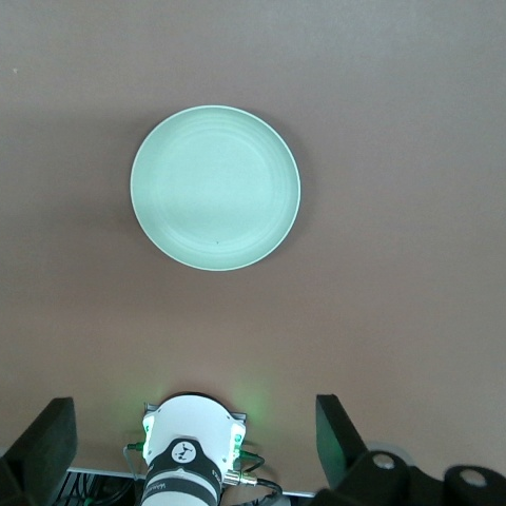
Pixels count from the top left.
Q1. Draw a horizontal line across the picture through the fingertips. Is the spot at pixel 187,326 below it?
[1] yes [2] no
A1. 2

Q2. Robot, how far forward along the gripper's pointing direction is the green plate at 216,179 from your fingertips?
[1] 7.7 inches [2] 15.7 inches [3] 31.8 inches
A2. 2

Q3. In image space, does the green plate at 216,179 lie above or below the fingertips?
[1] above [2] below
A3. 1

